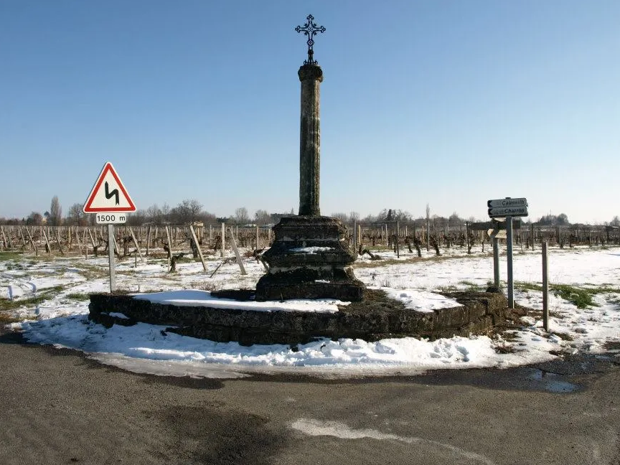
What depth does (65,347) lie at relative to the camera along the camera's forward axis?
604 cm

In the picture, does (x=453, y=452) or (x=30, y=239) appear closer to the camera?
(x=453, y=452)

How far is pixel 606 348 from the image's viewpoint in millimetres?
5942

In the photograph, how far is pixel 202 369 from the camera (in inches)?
197

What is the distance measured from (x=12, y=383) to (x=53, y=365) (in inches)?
26.5

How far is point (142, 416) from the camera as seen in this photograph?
12.0 feet

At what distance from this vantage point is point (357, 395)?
415cm

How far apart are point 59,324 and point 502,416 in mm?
6618

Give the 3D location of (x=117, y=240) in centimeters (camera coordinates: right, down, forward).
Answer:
(-1328, 58, 3179)

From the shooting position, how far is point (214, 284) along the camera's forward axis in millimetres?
12394

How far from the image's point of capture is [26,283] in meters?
13.0

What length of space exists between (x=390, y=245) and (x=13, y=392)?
35924mm

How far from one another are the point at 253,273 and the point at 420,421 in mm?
13268

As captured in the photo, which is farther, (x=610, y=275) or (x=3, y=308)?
(x=610, y=275)

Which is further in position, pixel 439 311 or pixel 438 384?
pixel 439 311

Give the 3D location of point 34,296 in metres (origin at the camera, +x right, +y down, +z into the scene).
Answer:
(-6.21, 1.45, 10.43)

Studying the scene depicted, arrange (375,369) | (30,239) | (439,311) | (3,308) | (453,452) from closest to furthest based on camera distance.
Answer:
1. (453,452)
2. (375,369)
3. (439,311)
4. (3,308)
5. (30,239)

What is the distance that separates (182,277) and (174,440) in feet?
39.9

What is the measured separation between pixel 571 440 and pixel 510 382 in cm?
134

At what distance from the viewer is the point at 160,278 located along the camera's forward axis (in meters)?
14.6

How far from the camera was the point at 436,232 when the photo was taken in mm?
39647

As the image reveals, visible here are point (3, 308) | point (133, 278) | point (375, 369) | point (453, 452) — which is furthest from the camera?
point (133, 278)

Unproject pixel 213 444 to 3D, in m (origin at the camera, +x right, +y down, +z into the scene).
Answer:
(-0.66, 1.46, 3.17)
